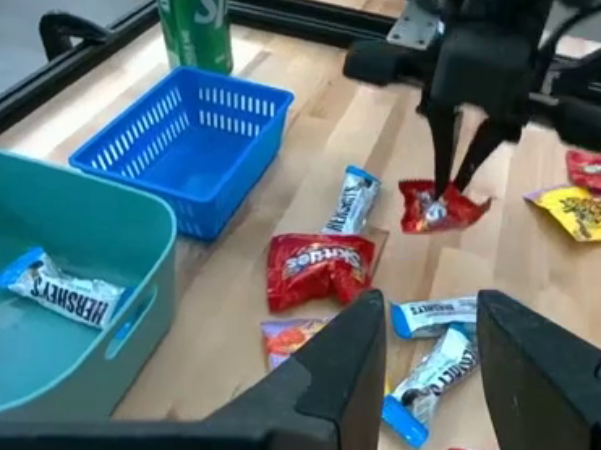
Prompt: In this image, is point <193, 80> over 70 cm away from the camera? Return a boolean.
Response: false

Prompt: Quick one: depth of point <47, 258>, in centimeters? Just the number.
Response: 37.9

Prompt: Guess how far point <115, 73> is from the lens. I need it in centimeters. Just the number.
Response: 58.5

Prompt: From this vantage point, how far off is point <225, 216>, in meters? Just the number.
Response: 0.416

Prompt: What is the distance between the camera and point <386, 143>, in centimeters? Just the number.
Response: 50.5

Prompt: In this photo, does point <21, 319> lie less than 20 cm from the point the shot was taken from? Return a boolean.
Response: false

